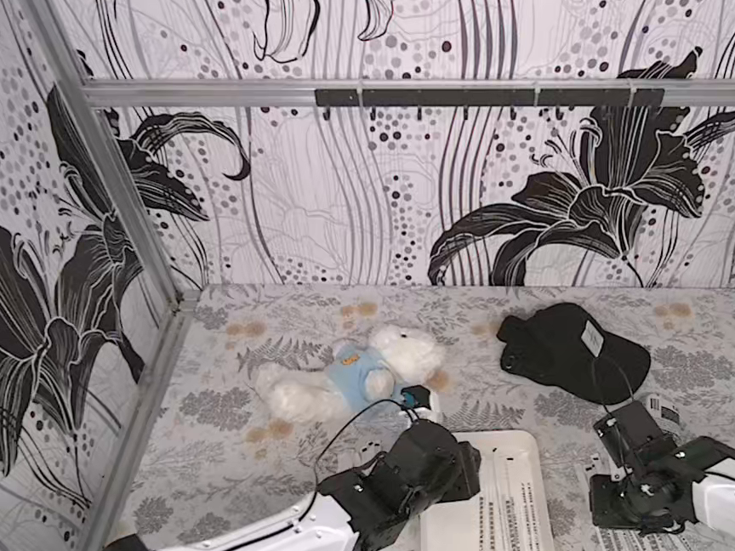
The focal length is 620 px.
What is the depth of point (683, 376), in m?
1.110
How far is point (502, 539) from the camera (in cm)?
90.9
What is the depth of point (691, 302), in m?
1.229
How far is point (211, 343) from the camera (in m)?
1.167
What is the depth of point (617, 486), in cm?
78.3
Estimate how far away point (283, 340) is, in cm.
117.2
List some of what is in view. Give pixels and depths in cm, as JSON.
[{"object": "black baseball cap", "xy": [563, 346], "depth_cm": 107.4}]
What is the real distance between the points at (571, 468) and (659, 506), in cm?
34.9
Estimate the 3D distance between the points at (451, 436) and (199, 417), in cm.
57.6
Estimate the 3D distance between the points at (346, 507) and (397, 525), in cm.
6.6
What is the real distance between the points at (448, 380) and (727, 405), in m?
0.484
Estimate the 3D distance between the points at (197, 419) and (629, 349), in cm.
77.1
